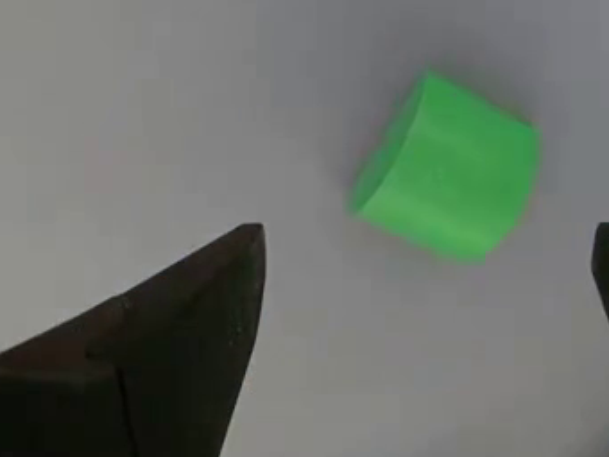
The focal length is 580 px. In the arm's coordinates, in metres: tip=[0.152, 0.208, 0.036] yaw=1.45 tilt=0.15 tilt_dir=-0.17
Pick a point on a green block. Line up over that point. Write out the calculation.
Green block: at (446, 167)
Spot straight below the gripper: (422, 187)
Error right in the image ≈ 0.006 m
Error up in the image ≈ 0.003 m
Image right, in the arm's axes = (cos(yaw), sin(yaw)) = (cos(1.45), sin(1.45)) = (0.121, 0.993)
Image up, in the arm's axes = (-sin(yaw), cos(yaw)) = (-0.993, 0.121)
Move = error right * image right + error up * image up = 0.006 * (0.121, 0.993) + 0.003 * (-0.993, 0.121) = (-0.002, 0.006) m
Goal = tip + move = (0.152, 0.208) + (-0.002, 0.006) = (0.150, 0.214) m
Length of the move = sqrt((-0.002)^2 + 0.006^2) = 0.006 m
Lined up before the move (within 0.02 m)? 0.006 < 0.02, so yes
